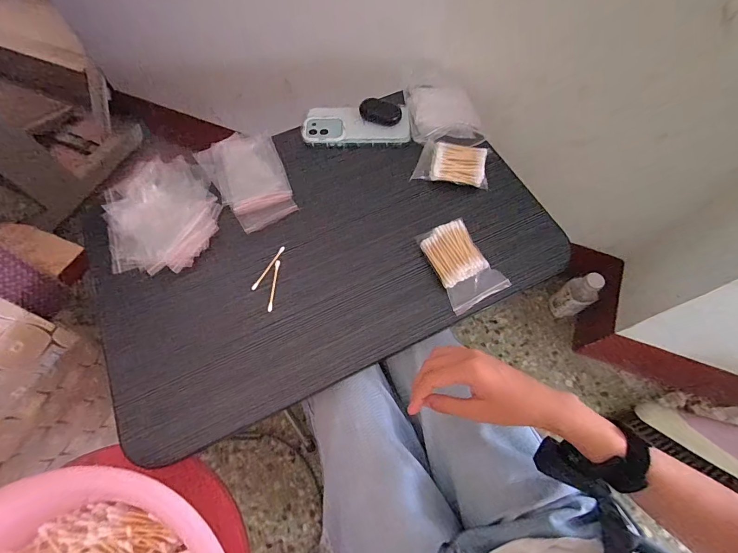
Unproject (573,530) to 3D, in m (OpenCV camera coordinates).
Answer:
(0.218, 0.271, 0.388)

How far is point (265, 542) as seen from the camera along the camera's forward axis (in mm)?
758

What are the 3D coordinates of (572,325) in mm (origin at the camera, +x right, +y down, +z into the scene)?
(503, 121, 903)

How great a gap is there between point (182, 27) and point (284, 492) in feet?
3.545

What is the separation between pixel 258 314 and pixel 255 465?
54.3 cm

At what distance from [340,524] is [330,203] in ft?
1.294

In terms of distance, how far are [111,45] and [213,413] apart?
1.062m

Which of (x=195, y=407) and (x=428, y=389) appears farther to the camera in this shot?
(x=195, y=407)

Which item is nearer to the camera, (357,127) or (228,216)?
(228,216)

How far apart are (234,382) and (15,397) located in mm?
361

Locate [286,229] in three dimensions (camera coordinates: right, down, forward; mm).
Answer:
(-113, -65, 499)

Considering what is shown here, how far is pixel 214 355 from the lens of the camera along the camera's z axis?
42.6cm

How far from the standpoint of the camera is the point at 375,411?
438mm

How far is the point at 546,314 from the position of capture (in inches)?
36.94

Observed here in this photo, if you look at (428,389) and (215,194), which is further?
(215,194)

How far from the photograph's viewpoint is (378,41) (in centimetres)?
63.4

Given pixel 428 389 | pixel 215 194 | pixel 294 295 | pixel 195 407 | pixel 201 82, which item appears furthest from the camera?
pixel 201 82

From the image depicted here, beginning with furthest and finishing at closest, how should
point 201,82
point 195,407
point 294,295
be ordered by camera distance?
point 201,82 > point 294,295 > point 195,407

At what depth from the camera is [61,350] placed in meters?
0.535

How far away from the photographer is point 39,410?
575 mm

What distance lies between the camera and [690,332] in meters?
0.701

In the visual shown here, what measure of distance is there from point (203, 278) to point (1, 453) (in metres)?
0.425

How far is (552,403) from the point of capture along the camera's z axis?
33.2cm
